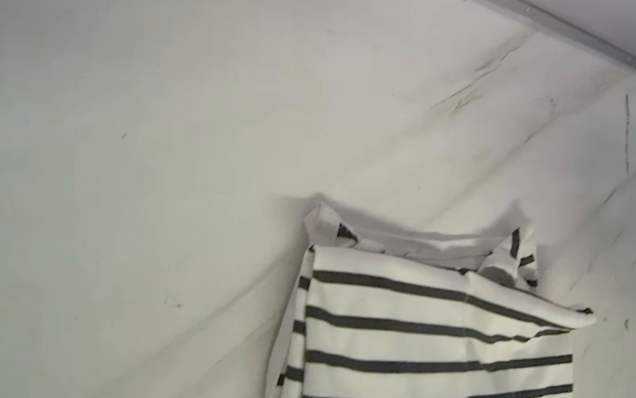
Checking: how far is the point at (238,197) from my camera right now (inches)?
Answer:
9.1 inches
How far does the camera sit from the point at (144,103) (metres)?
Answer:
0.216 metres
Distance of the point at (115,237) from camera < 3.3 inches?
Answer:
no
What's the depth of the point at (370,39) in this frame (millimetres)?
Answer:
270 millimetres
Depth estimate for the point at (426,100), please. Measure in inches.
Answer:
11.3 inches
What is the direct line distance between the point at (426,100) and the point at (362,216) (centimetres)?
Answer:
8.1 centimetres
